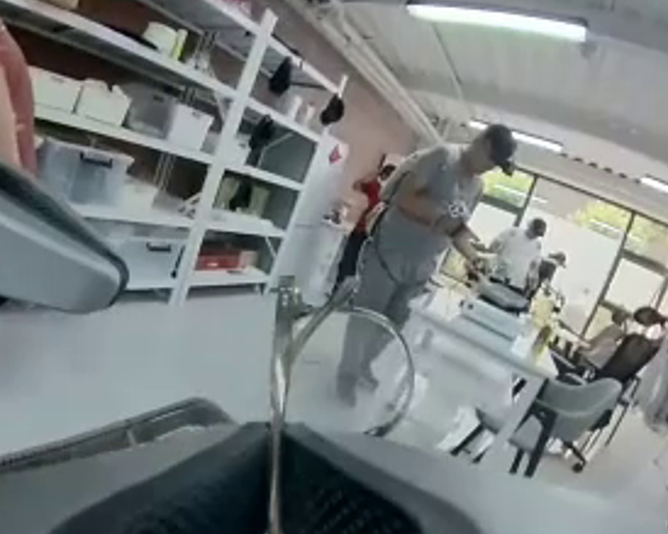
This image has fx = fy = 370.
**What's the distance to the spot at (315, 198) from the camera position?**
Relative to the camera, the spot at (315, 198) sits at a depth of 3243 millimeters.

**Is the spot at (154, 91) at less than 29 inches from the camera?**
No

